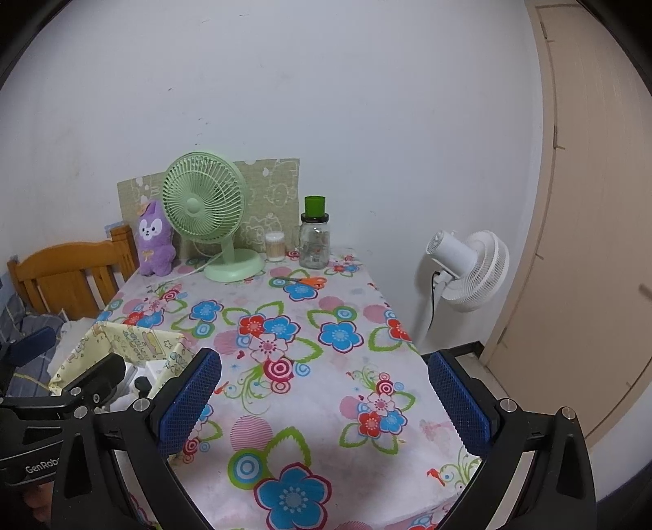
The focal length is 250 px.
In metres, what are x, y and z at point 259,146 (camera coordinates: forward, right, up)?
(0.610, -0.177, 0.366)

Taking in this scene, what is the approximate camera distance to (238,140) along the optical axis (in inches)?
23.18

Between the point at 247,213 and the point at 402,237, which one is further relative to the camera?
the point at 402,237

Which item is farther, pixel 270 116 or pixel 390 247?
pixel 390 247

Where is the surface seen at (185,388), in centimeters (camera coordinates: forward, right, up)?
(7.5, -5.1, -4.0)

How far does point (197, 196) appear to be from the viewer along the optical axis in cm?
44.7

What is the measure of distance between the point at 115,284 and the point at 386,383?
0.927m

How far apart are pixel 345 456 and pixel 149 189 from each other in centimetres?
81.4

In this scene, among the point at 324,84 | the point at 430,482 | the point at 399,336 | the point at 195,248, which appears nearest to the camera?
the point at 430,482

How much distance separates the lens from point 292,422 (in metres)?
0.287

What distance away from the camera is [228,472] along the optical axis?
0.703 feet

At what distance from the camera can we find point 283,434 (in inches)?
10.66

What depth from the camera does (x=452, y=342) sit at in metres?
1.187

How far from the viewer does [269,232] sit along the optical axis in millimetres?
692

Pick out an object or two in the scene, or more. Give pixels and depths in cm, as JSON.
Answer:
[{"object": "white floor fan", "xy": [469, 269], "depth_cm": 69.0}]

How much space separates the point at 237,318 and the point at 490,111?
1052mm

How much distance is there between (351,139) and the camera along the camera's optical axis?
2.093 feet

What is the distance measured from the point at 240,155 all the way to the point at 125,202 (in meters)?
0.413
